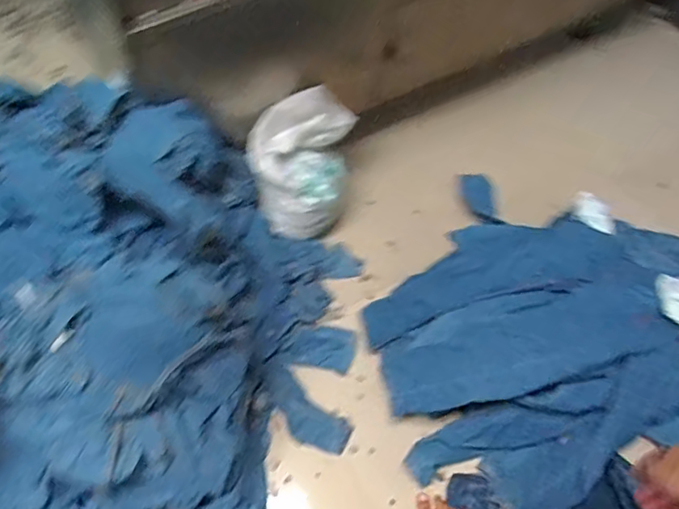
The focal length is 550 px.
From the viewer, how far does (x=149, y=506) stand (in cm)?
117.1

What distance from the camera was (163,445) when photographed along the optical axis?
1.10 meters

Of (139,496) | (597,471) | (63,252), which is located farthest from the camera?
(597,471)

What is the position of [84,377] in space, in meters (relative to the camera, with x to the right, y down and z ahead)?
(-0.475, 0.230, 0.977)

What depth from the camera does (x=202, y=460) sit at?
1157 millimetres

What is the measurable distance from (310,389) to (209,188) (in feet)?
1.97

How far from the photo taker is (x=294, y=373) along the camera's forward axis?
1.49 metres

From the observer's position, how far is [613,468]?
1.42m

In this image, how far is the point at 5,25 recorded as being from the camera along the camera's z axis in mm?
2092

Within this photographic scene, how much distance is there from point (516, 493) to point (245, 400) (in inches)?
26.78

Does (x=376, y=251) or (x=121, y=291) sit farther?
(x=376, y=251)

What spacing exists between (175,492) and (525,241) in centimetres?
103.2

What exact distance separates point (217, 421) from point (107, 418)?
252 millimetres

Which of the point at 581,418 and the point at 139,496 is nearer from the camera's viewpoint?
the point at 139,496

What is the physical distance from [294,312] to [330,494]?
0.49 m

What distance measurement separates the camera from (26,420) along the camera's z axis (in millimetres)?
951

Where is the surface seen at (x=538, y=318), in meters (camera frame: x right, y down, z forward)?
(0.461, 0.152, 1.379)

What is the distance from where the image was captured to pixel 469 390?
1.39 m

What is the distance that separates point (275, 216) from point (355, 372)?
0.49m

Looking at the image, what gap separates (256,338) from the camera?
4.794ft

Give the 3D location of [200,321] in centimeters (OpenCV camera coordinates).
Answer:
(-29.5, 14.3, 114.6)

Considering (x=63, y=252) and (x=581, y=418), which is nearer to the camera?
(x=63, y=252)

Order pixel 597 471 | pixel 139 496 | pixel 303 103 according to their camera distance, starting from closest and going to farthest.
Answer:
pixel 139 496, pixel 597 471, pixel 303 103
